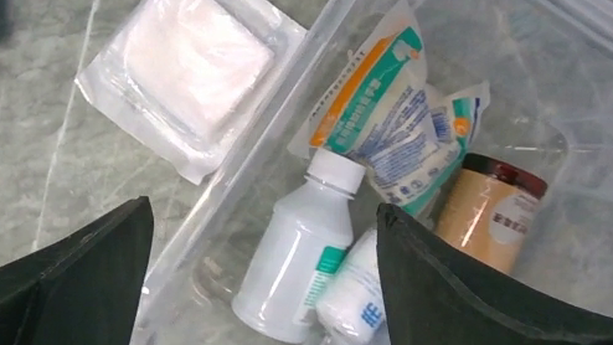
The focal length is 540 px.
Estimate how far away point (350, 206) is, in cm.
31.7
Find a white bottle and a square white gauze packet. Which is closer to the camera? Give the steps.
White bottle: at (305, 240), depth ≈ 27.3 cm
Square white gauze packet: at (181, 76), depth ≈ 30.2 cm
Depths: 27.3 < 30.2
Answer: white bottle
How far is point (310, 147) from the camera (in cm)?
28.9
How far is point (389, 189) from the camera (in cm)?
28.8
